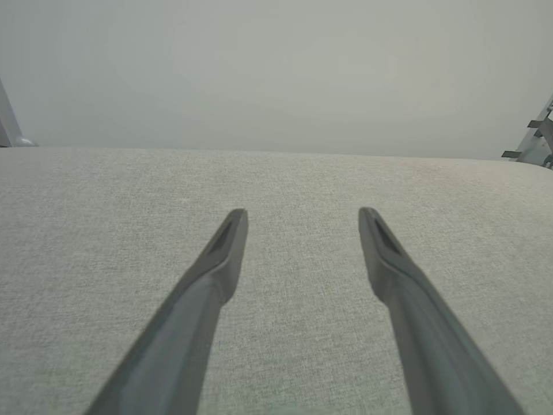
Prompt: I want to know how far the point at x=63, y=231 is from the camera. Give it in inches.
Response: Somewhere near 8.9 inches.

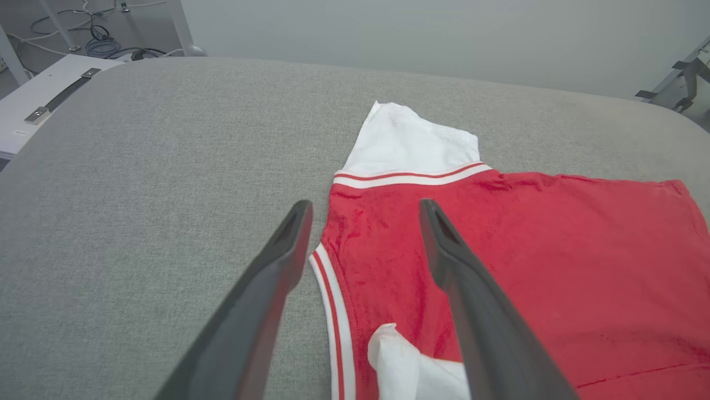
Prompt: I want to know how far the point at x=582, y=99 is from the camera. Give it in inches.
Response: Somewhere near 17.8 inches.

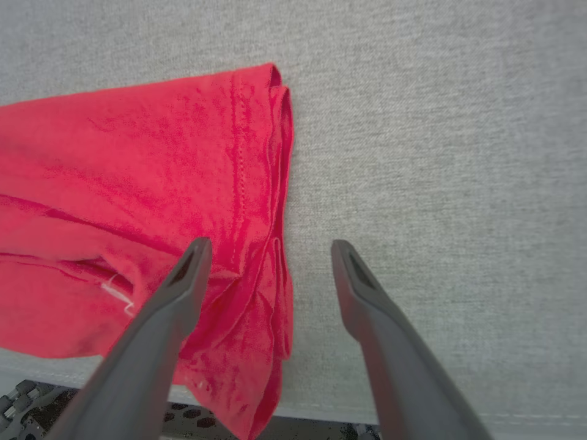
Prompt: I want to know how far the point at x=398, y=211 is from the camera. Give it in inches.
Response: Somewhere near 4.7 inches.

